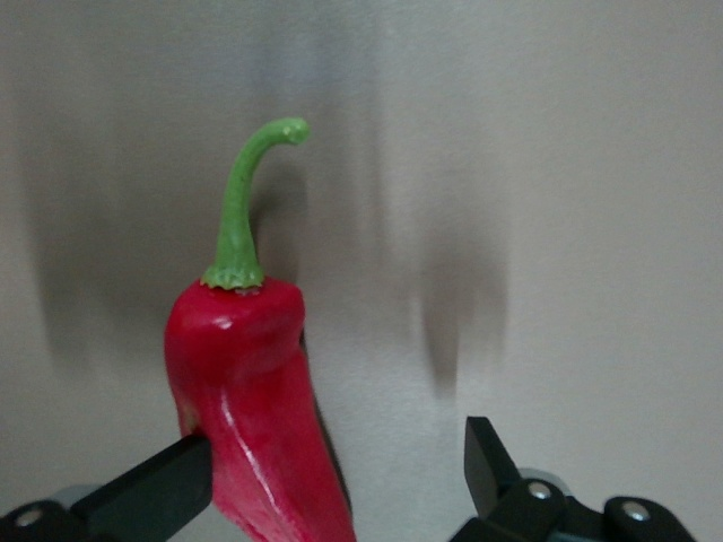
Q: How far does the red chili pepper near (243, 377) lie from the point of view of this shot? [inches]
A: About 5.0 in from the camera.
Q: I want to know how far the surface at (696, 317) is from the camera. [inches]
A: I'd estimate 6.4 in.
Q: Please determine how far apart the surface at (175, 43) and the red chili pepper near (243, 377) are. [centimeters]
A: Best guess: 10.2 cm.
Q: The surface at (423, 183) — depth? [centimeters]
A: That's 14.5 cm.
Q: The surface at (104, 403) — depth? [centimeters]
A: It's roughly 15.5 cm from the lens.
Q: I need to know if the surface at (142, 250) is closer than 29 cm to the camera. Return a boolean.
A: True
